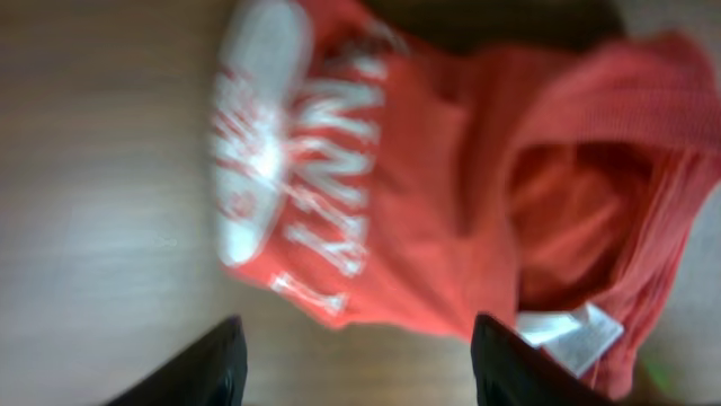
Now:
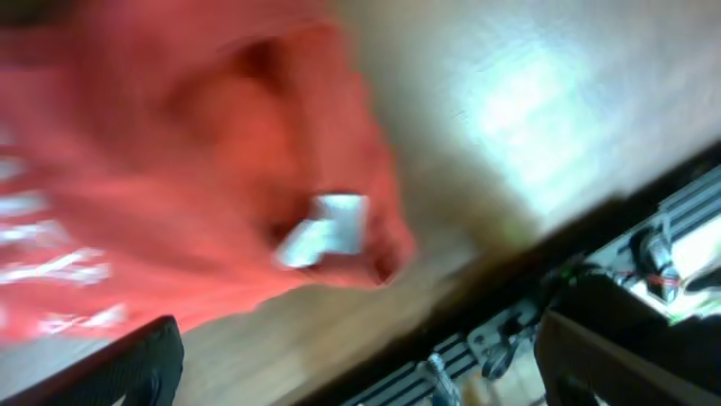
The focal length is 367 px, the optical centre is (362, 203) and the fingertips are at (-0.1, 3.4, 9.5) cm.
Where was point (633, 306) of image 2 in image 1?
out of view
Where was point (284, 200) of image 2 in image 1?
[546, 283]
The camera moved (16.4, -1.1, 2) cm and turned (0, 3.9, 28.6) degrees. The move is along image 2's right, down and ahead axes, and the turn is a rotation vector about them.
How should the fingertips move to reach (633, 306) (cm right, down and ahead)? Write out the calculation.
Match in image 1: out of view, so can't triangulate
Depth ≈ 26.5 cm
Right of the camera ≈ 19.9 cm
Down from the camera ≈ 7.5 cm
Offset = (right, down, depth) - fingertips = (19.9, 7.5, 26.5) - (-0.1, 3.4, 9.5) = (20.0, 4.1, 17.0) cm
Would the fingertips close on that exact spot? no
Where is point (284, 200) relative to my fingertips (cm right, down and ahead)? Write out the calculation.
Match in image 1: (546, 283)
Lens distortion: small
Without the rotation = (546, 283) rotated by (0, -3.9, -28.6) degrees = (532, 192)
Parallax in x = 532 - 284 = 248 px
Pixels from centre = 532 - 362 = 170 px
Depth = (focal length · move right - pixels from centre · move ahead) / parallax = (367 · 16.4 - 170 · 2) / 248 = (6018.8 - 340) / 248 = 5678.8 / 248 = 22.9 cm
Right of the camera = (x - centre x) · depth / focal length = (284 - 362) · 22.9 / 367 = -4.9 cm
Down from the camera = (y - centre y) · depth / focal length = (200 - 203) · 22.9 / 367 = -0.2 cm
Offset = (right, down, depth) - fingertips = (-4.9, -0.2, 22.9) - (-0.1, 3.4, 9.5) = (-4.8, -3.6, 13.4) cm
Would the fingertips close on that exact spot? no
